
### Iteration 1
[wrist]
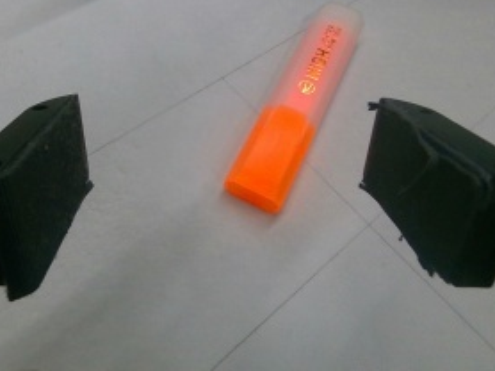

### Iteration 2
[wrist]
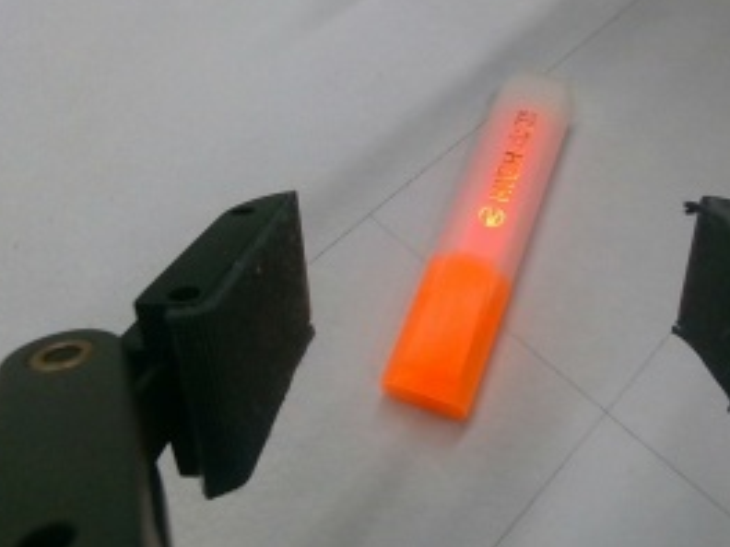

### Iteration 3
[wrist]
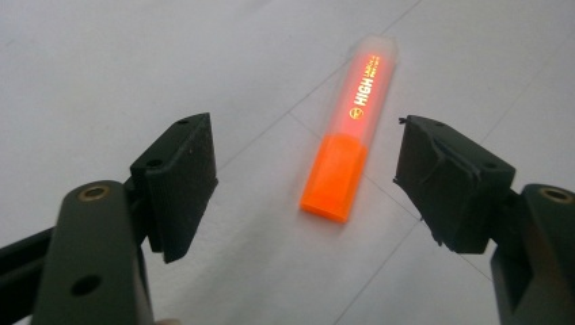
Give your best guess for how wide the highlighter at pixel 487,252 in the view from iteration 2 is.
roughly 22 mm
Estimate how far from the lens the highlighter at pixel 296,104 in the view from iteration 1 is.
Its depth is about 164 mm.
